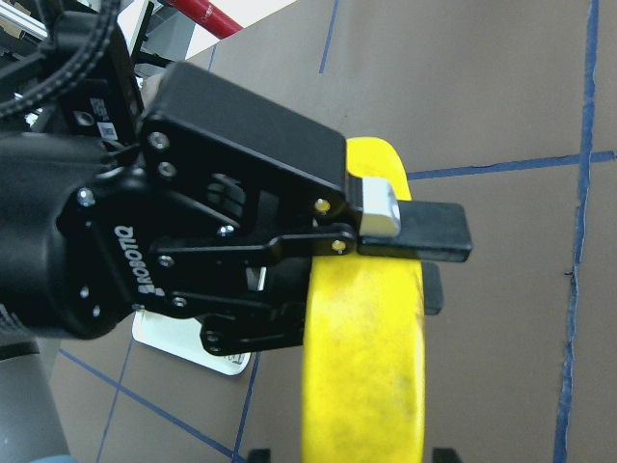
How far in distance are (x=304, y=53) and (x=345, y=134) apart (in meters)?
0.232

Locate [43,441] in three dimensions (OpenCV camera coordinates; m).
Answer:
(-0.182, 0.145, 0.303)

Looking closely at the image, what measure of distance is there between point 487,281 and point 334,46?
48.2cm

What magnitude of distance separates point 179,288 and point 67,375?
1.116m

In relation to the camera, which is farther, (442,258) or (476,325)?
(476,325)

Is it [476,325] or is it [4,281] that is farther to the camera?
[476,325]

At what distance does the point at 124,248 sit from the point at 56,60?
8.4cm

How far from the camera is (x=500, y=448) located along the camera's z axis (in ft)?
1.294

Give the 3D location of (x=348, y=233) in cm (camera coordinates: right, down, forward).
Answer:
(1.3, 0.1, 14.5)

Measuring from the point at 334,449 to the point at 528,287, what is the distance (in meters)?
0.349

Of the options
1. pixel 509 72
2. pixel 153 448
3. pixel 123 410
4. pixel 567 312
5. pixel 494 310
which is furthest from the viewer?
pixel 123 410

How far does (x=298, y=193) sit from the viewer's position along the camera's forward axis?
0.138 m

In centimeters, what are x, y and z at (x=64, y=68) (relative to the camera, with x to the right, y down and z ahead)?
(-8.2, -5.3, 14.8)

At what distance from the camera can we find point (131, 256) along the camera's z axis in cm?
16.1

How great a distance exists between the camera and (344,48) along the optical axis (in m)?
0.719

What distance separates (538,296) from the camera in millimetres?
410

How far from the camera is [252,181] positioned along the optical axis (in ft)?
0.448

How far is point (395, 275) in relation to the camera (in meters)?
0.151

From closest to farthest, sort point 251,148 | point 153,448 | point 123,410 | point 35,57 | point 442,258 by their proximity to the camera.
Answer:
1. point 251,148
2. point 442,258
3. point 35,57
4. point 153,448
5. point 123,410

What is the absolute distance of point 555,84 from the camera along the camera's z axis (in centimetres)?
45.9

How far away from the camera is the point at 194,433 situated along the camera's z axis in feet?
2.278

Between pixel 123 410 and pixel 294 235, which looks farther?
pixel 123 410

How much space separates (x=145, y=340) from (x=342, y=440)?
32.33 inches
